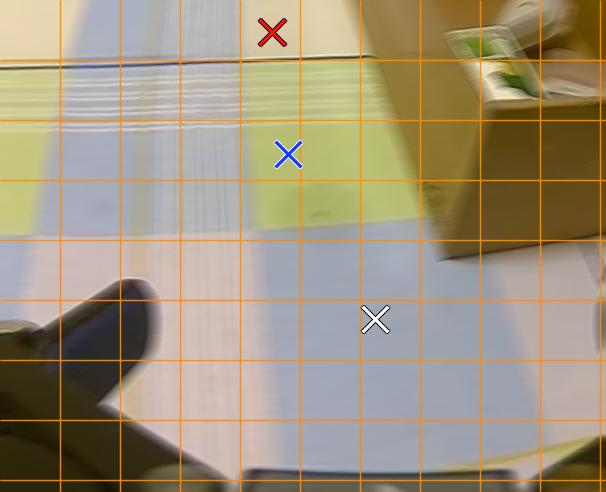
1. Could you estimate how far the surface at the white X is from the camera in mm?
About 400 millimeters.
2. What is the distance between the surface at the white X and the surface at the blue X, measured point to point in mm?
About 142 millimeters.
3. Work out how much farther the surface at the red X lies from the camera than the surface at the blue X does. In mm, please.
About 81 millimeters.
